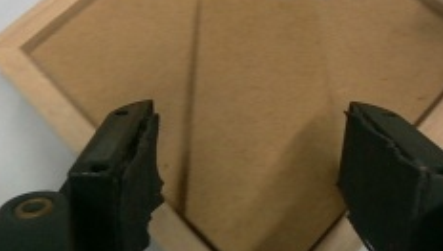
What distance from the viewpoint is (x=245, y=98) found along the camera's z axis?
11.9cm

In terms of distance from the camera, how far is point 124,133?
0.269ft

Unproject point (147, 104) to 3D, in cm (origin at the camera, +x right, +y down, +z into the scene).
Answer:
(-1.7, -0.5, 9.7)

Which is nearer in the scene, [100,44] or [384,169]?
[384,169]

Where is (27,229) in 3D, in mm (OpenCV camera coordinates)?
(-29, 15, 60)

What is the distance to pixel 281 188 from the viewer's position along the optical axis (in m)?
0.11

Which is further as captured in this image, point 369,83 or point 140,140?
point 369,83

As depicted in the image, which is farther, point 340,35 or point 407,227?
point 340,35

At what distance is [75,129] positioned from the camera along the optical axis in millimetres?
118

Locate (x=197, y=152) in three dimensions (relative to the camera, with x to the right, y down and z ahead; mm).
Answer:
(-7, 7, 113)

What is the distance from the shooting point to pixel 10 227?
0.06 m

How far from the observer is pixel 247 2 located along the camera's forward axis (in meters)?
0.13

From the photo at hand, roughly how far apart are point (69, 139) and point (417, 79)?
10.4cm

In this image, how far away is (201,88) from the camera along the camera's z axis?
12.0 centimetres

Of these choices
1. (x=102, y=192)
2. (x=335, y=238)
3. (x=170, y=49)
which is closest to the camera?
(x=102, y=192)

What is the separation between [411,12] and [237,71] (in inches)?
2.39

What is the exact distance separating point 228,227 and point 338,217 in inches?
1.15

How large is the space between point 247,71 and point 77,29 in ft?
0.19

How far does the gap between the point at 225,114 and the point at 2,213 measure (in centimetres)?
6.6

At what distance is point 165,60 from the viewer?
12.9 centimetres

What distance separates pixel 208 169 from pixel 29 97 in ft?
0.19

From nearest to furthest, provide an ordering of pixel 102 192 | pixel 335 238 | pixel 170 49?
pixel 102 192 → pixel 335 238 → pixel 170 49

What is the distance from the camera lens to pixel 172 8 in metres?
0.14
